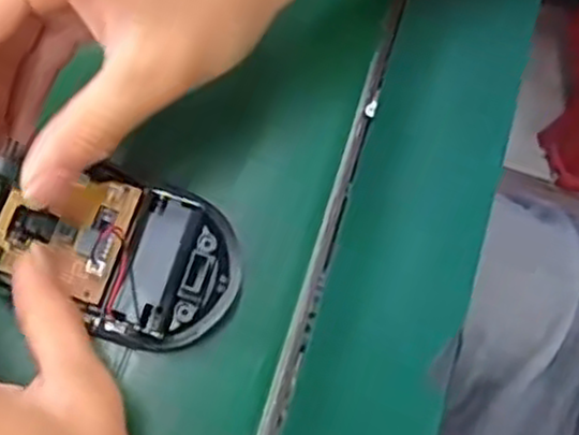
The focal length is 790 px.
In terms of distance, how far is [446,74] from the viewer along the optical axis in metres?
0.33

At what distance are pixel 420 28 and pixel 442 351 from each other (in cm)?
12.7

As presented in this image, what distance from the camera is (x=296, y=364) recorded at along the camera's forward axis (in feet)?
0.97

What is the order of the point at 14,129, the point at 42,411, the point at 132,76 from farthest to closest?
the point at 14,129
the point at 132,76
the point at 42,411

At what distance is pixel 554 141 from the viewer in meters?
1.14

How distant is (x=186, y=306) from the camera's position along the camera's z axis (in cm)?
28.2

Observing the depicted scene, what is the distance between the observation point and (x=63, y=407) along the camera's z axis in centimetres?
21.7

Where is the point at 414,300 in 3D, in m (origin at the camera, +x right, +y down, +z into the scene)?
(0.043, 0.029, 0.300)

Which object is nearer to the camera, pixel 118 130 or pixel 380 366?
pixel 118 130

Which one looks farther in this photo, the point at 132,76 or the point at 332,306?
the point at 332,306

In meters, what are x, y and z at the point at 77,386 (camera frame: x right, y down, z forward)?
(-0.061, 0.048, 0.224)

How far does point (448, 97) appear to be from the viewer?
328 millimetres

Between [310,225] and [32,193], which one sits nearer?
[32,193]

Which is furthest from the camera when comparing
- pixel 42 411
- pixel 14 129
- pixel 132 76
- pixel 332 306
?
pixel 332 306

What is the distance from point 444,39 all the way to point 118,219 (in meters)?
0.15

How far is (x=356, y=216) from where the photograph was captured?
31.0 centimetres

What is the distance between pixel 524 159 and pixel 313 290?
2.999ft

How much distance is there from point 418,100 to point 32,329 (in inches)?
6.97

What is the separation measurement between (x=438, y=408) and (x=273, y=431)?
57 millimetres

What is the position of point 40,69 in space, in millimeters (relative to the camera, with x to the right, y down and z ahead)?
(-89, -53, 269)

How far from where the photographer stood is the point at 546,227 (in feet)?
1.63

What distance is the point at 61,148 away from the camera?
0.24 metres

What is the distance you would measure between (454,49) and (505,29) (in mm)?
22
